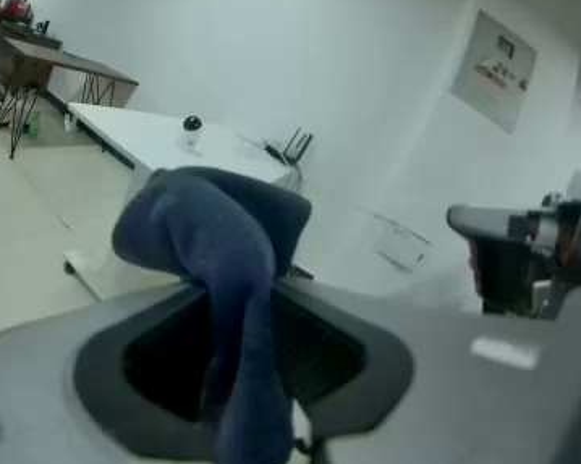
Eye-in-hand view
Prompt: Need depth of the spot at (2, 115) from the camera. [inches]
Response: Its depth is about 36.0 inches.

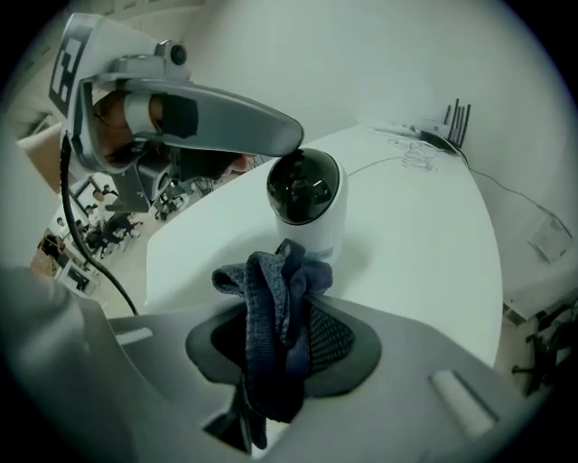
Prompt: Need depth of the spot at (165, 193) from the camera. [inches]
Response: Its depth is about 71.4 inches.

